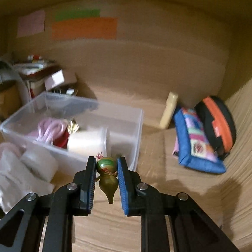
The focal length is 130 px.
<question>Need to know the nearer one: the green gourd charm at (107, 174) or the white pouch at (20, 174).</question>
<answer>The green gourd charm.</answer>
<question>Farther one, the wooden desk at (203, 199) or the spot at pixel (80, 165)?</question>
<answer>The wooden desk at (203, 199).</answer>
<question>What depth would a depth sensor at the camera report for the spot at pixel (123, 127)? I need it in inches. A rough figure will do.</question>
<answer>13 inches.</answer>
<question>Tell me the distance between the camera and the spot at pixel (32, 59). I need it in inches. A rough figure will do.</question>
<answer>13 inches.</answer>
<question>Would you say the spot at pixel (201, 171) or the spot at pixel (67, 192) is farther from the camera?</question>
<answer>The spot at pixel (201, 171).</answer>
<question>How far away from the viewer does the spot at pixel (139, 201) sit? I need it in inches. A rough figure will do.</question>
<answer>3 inches.</answer>
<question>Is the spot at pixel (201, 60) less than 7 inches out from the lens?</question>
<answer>No.</answer>
